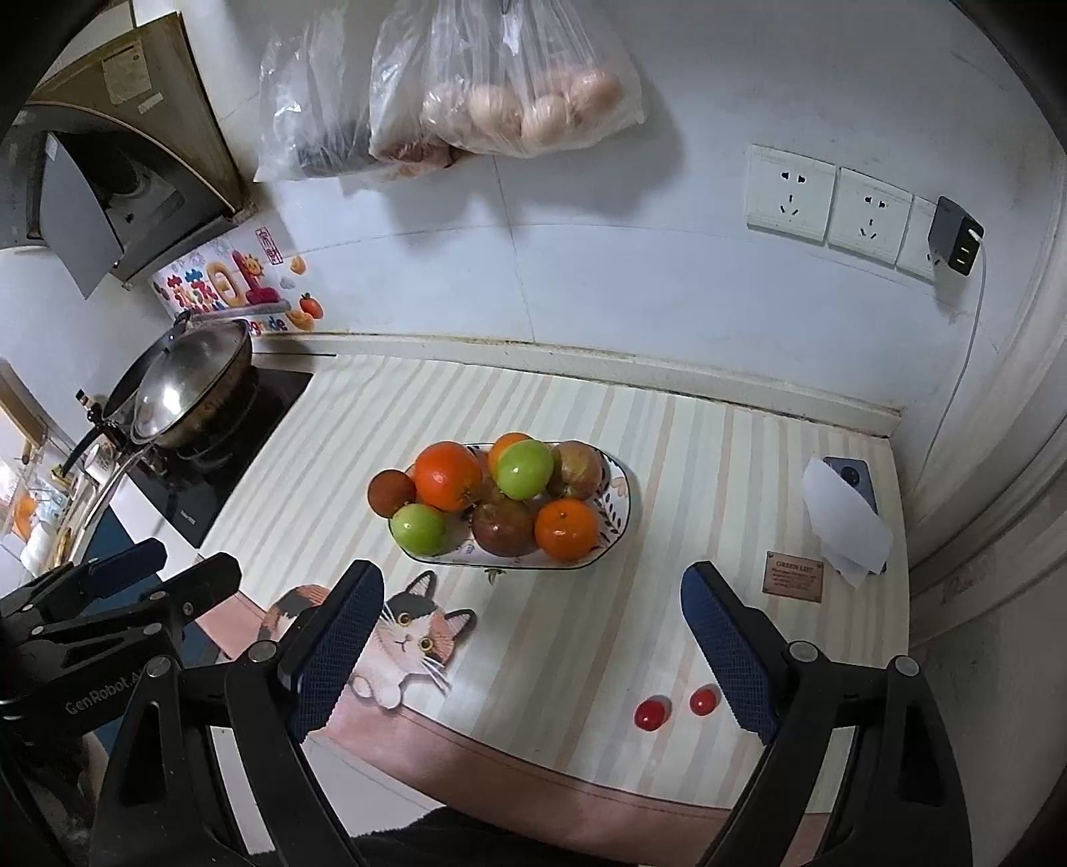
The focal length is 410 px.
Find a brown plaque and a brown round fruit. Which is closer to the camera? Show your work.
Brown plaque: at (787, 576), depth ≈ 35.9 cm
Brown round fruit: at (391, 489), depth ≈ 42.3 cm
Depths: 35.9 < 42.3
Closer: brown plaque
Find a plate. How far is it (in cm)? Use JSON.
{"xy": [609, 501], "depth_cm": 43.9}
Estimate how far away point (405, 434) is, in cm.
56.8
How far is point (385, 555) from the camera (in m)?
0.457
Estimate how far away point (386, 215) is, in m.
0.455
